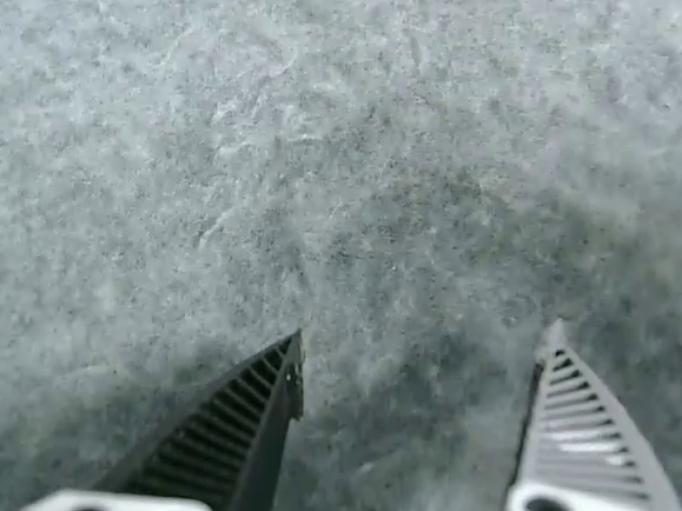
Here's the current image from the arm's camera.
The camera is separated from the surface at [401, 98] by 19.2 centimeters.
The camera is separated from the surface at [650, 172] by 17.6 centimeters.
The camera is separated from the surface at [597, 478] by 7.8 centimeters.
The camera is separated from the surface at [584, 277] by 16.2 centimeters.
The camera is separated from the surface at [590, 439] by 8.7 centimeters.
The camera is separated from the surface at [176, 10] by 21.4 centimeters.
